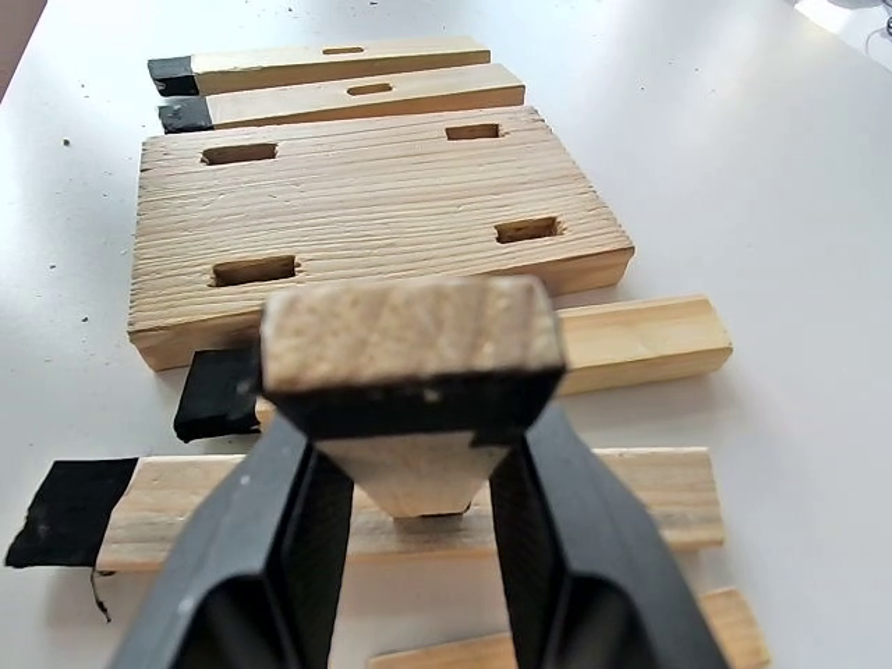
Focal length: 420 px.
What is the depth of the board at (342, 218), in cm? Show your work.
Actual size ~ 22.3 cm
Edge pixels: (134, 258), (582, 173)
Apparent size = sqrt((582 - 134)**2 + (258 - 173)**2) = 456 px
Depth = focal length * actual size / apparent size = 420 * 22.3 / 456 = 20.5 cm
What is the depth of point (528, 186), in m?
0.22
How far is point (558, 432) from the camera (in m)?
0.07
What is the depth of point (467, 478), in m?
0.09
